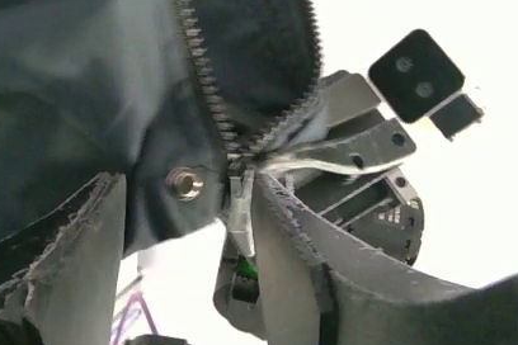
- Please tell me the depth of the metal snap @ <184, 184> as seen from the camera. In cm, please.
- 14.9 cm
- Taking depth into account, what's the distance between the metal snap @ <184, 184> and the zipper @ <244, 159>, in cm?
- 2.4 cm
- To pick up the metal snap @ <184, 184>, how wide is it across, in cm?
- 1.1 cm
